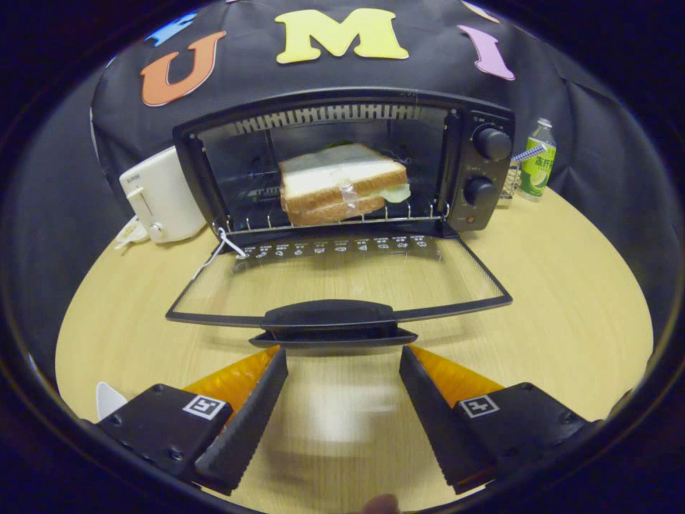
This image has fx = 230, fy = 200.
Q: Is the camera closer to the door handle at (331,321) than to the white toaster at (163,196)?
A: Yes.
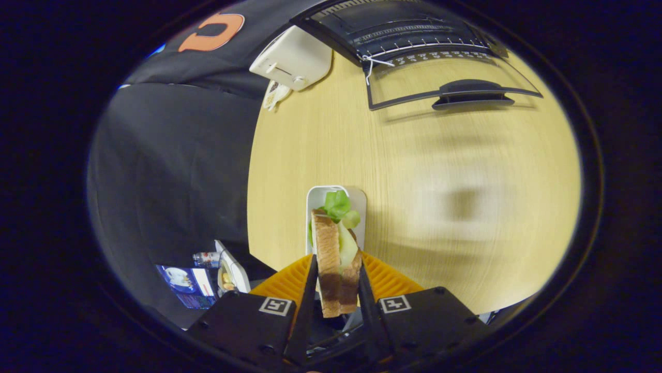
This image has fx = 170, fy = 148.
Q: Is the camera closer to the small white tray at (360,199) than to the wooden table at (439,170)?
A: No.
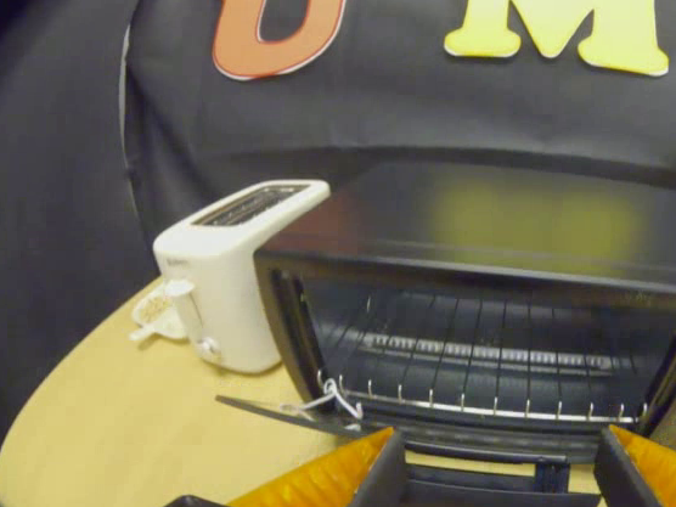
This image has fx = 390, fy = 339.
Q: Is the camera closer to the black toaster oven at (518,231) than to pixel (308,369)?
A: Yes.
